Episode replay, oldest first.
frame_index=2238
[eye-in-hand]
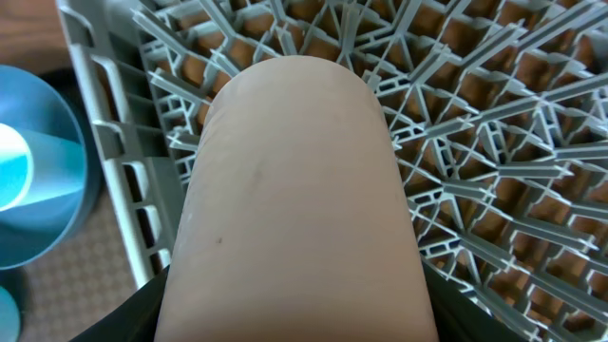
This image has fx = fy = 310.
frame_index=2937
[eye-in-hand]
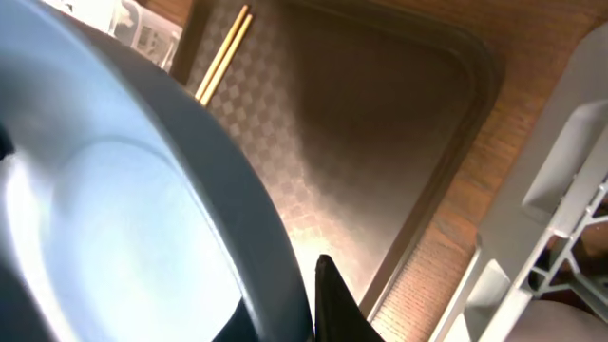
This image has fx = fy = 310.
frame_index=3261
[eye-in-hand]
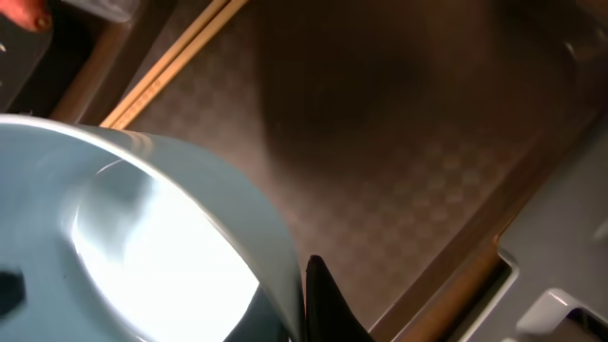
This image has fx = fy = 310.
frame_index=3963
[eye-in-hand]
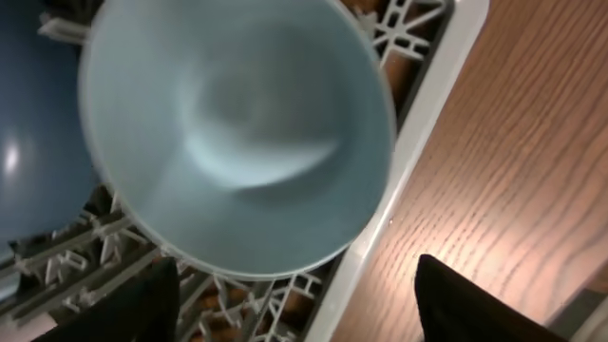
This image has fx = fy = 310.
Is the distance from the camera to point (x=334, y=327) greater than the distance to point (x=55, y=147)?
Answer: Yep.
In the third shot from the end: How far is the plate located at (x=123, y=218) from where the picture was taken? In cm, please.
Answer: Around 12.2 centimeters.
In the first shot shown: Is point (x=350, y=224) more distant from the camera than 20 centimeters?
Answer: Nope.
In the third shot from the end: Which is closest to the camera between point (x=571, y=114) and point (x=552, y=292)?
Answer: Point (x=571, y=114).
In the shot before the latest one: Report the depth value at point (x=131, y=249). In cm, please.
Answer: Around 12.2 centimeters.
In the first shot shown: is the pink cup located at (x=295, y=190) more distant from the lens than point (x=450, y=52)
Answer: Nope.
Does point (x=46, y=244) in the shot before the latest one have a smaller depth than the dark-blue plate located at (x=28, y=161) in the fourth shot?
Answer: Yep.
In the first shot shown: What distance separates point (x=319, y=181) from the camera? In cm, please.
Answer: Around 6.9 centimeters.
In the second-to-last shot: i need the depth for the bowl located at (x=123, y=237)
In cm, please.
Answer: Around 12.1 centimeters.
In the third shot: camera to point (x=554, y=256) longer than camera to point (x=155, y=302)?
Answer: Yep.
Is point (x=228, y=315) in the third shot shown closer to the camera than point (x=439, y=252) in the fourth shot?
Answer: Yep.
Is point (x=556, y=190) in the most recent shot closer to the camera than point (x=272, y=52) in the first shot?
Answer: Yep.
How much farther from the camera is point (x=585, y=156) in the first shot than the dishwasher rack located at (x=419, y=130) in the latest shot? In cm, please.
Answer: 6.9 centimeters.
